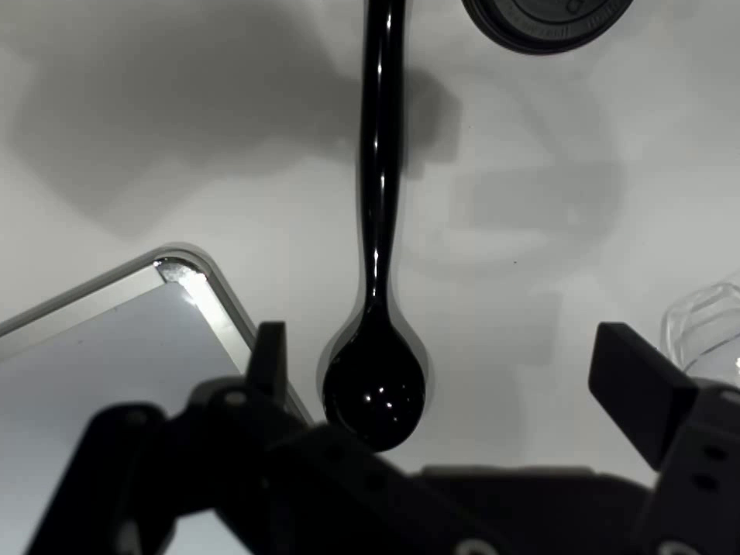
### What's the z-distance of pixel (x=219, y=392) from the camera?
About 11.5 cm.

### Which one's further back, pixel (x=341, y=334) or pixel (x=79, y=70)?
Pixel (x=341, y=334) is further.

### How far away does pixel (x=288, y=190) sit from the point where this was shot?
It's 29.1 cm away.

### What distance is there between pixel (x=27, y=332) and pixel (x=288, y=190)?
They're about 16.3 cm apart.

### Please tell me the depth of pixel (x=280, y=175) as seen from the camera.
Somewhere near 28.7 cm.

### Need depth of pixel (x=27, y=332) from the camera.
Depth: 29.8 cm.

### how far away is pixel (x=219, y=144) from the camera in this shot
It's roughly 27.8 cm from the lens.

